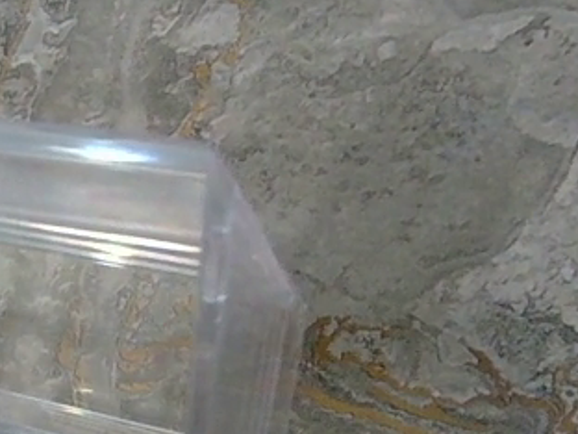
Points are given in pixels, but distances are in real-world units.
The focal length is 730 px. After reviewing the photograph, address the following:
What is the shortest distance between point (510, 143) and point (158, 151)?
0.056 m

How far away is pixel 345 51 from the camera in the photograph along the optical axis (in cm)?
12.0

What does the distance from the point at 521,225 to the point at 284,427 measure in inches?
2.01

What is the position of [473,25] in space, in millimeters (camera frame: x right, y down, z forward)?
(27, -29, 117)

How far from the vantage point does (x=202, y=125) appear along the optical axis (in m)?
0.124

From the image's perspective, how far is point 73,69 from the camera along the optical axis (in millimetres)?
127

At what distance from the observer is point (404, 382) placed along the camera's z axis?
4.82 inches

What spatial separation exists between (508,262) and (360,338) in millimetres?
26

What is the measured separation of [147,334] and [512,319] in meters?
0.061

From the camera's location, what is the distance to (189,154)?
12.4 centimetres

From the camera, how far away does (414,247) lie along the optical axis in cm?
12.1

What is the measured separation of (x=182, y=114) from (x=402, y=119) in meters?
0.036

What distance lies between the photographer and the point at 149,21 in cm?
12.4

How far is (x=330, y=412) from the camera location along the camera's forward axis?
12.4 centimetres

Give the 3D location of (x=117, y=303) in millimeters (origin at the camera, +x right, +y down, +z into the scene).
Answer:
(-31, 15, 127)

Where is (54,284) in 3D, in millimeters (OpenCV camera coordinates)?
(-43, 12, 128)

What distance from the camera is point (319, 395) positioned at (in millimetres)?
125
